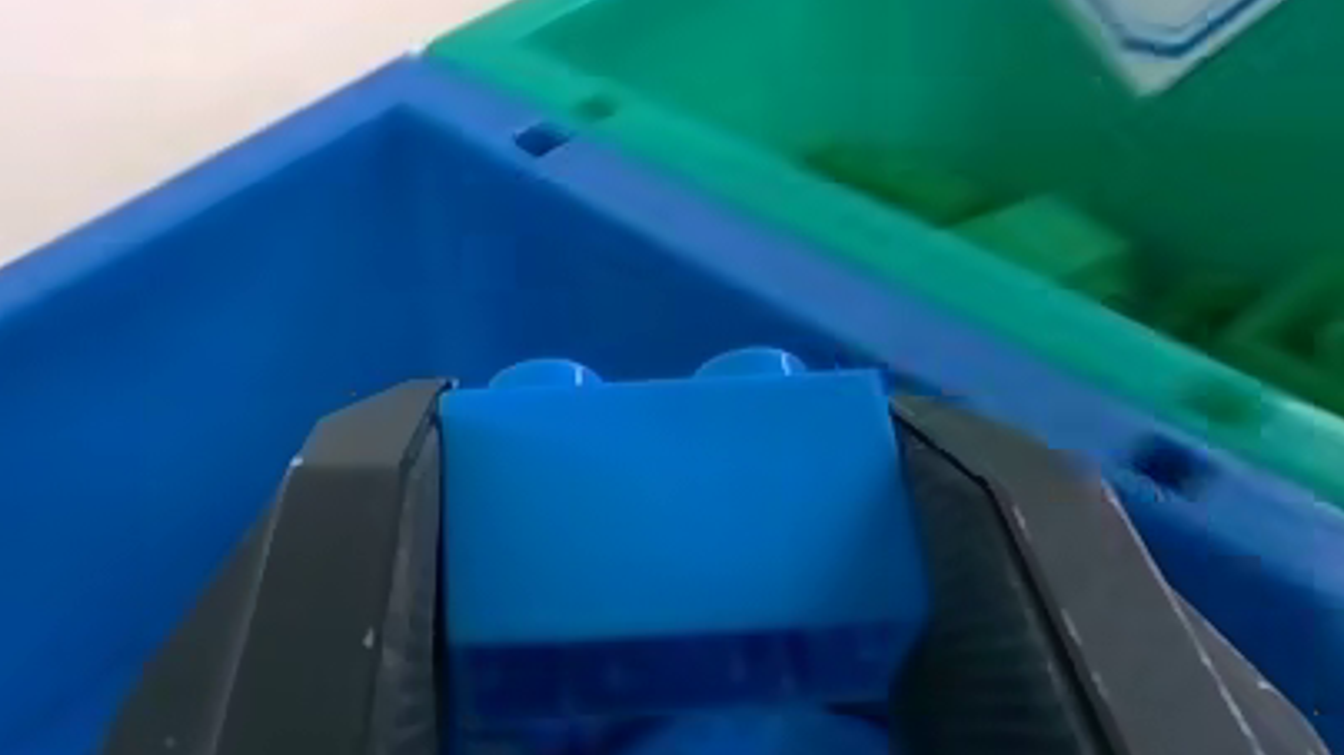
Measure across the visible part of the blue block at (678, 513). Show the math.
Actual size ~ 2.2 cm
Opposite edges: (670, 382), (691, 708)
Size in the image = sqrt((691 - 670)**2 + (708 - 382)**2) = 327 px
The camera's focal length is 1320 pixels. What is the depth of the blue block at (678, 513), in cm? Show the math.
Distance from the camera = focal length * actual size / size in the image = 1320 * 2.2 / 327 = 8.9 cm
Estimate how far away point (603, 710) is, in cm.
8.7
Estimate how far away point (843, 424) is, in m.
0.090
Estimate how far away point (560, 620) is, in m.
0.085
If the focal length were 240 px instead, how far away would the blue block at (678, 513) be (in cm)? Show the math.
Distance from the camera = focal length * actual size / size in the image = 240 * 2.2 / 327 = 1.6 cm
